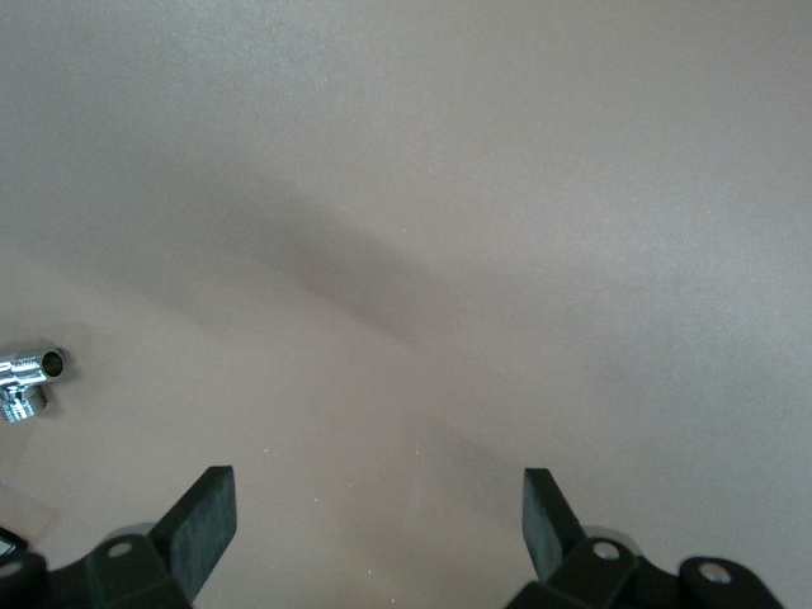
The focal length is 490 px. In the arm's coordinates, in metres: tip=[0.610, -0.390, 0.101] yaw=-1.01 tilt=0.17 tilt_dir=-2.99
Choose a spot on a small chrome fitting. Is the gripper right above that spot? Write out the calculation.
Small chrome fitting: at (28, 382)
Where the gripper would land: (403, 377)
Offset right in the picture ≈ -0.203 m
Offset up in the picture ≈ 0.002 m
Picture right, in the arm's axes = (cos(yaw), sin(yaw)) = (cos(-1.01), sin(-1.01)) = (0.532, -0.847)
Picture up, in the arm's axes = (-sin(yaw), cos(yaw)) = (0.847, 0.532)
Move = offset right × picture right + offset up × picture up = -0.203 × (0.532, -0.847) + 0.002 × (0.847, 0.532) = (-0.106, 0.173) m
New position = tip + move = (0.610, -0.390) + (-0.106, 0.173) = (0.504, -0.217) m
Distance to move = √((-0.106)² + 0.173²) = 0.203 m
Lined up (within 0.02 m)? 0.203 ≥ 0.02, so no
